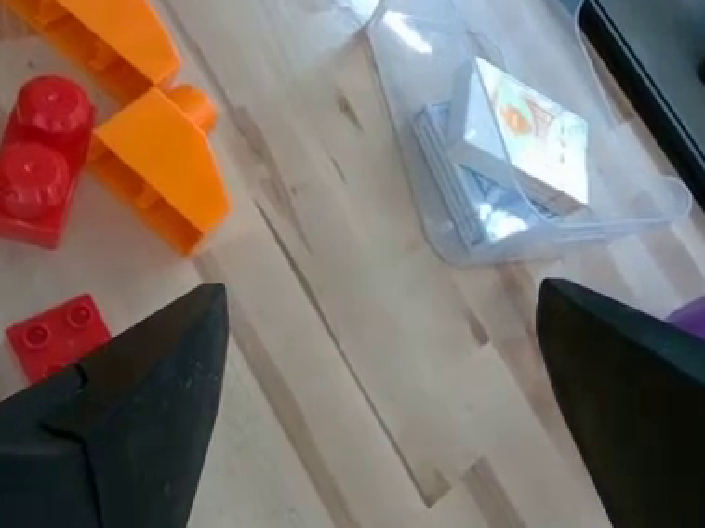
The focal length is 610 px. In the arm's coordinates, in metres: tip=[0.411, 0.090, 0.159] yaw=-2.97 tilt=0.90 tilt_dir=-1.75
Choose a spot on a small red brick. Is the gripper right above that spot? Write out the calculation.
Small red brick: at (60, 333)
Spot straight below the gripper: (202, 429)
Offset right in the picture: about -0.059 m
Offset up in the picture: about 0.028 m
Picture right, in the arm's axes = (cos(yaw), sin(yaw)) = (cos(-2.97), sin(-2.97)) = (-0.985, -0.171)
Picture up, in the arm's axes = (-sin(yaw), cos(yaw)) = (0.171, -0.985)
Move = offset right * picture right + offset up * picture up = -0.059 * (-0.985, -0.171) + 0.028 * (0.171, -0.985) = (0.063, -0.017) m
Target = tip + move = (0.411, 0.090) + (0.063, -0.017) = (0.474, 0.073) m
Length of the move = sqrt(0.063^2 + (-0.017)^2) = 0.065 m
Lined up (within 0.02 m)? 0.065 >= 0.02, so no
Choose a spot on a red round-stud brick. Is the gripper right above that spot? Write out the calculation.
Red round-stud brick: at (36, 160)
Spot straight below the gripper: (202, 429)
Offset right in the picture: about -0.080 m
Offset up in the picture: about 0.086 m
Picture right, in the arm's axes = (cos(yaw), sin(yaw)) = (cos(-2.97), sin(-2.97)) = (-0.985, -0.171)
Picture up, in the arm's axes = (-sin(yaw), cos(yaw)) = (0.171, -0.985)
Move = offset right * picture right + offset up * picture up = -0.080 * (-0.985, -0.171) + 0.086 * (0.171, -0.985) = (0.094, -0.071) m
Target = tip + move = (0.411, 0.090) + (0.094, -0.071) = (0.505, 0.019) m
Length of the move = sqrt(0.094^2 + (-0.071)^2) = 0.118 m
Lined up (within 0.02 m)? 0.118 >= 0.02, so no
